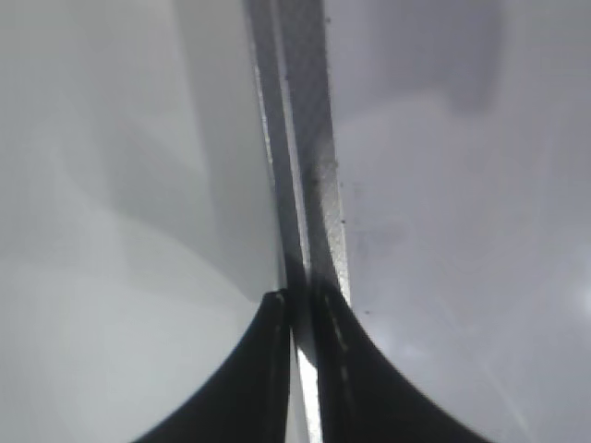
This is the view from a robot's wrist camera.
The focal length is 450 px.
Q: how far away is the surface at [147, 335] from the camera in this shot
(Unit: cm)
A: It's 13.9 cm away.
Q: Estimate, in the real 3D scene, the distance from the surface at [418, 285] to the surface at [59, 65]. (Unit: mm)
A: Around 118 mm.
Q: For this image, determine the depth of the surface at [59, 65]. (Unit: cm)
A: I'd estimate 11.0 cm.
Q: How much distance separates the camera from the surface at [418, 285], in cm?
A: Around 14.5 cm.
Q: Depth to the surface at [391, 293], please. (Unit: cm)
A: Maybe 14.4 cm.
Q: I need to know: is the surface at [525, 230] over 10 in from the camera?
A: No.
